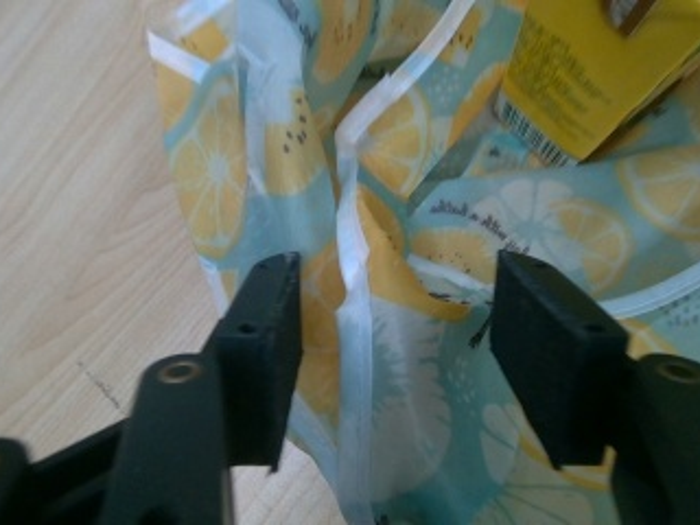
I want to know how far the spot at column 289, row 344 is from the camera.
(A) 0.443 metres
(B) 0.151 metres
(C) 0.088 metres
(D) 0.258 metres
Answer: (C) 0.088 metres
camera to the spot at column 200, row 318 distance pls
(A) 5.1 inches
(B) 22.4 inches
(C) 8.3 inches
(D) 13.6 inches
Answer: (C) 8.3 inches
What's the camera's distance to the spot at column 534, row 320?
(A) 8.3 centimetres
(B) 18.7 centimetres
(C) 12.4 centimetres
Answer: (A) 8.3 centimetres
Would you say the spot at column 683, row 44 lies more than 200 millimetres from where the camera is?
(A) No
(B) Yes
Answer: (A) No
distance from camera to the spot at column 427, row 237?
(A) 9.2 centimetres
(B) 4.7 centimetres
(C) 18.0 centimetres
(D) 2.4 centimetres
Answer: (C) 18.0 centimetres
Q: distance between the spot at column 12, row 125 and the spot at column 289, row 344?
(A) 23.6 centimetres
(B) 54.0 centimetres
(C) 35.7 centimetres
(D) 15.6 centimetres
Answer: (A) 23.6 centimetres
